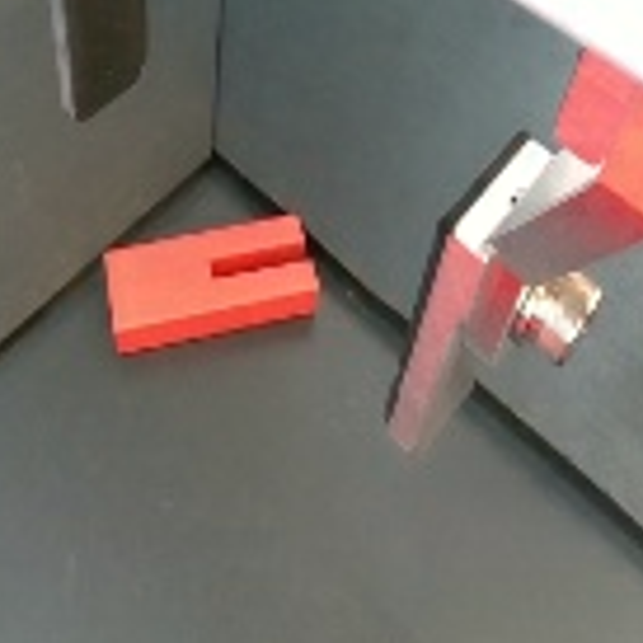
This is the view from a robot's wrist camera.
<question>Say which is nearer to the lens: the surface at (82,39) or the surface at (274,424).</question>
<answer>Checking the surface at (82,39) against the surface at (274,424), the one with less depth is the surface at (82,39).</answer>
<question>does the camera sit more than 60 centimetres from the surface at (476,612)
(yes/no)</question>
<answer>no</answer>
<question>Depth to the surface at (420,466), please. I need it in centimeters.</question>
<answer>The surface at (420,466) sits 33.8 centimetres from the camera.</answer>
